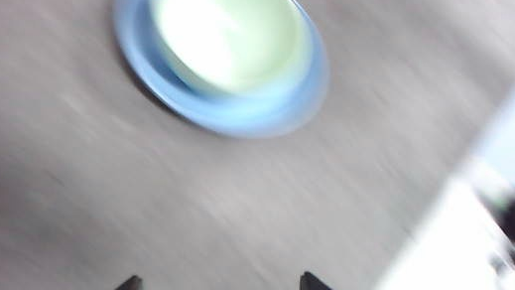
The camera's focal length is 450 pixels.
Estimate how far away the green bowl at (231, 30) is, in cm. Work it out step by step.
True size ~ 13.2 cm
Edges: (159, 37), (295, 5)
Size in the image = sqrt((295 - 159)**2 + (37 - 5)**2) = 140 px
Depth = focal length * true size / size in the image = 450 * 13.2 / 140 = 42.4 cm
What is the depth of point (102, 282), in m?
0.328
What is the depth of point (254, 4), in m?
0.453
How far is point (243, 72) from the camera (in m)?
0.442
